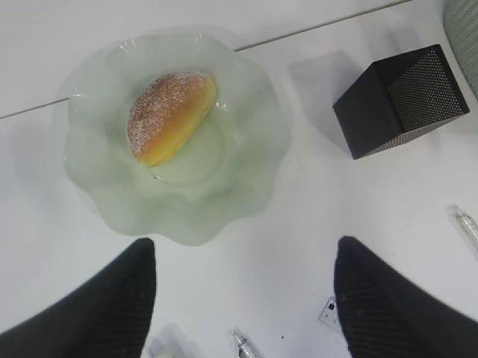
Width-wise, the plate comes in at 8.5 inches.
In camera coordinates, the plate has a depth of 14.0 inches.
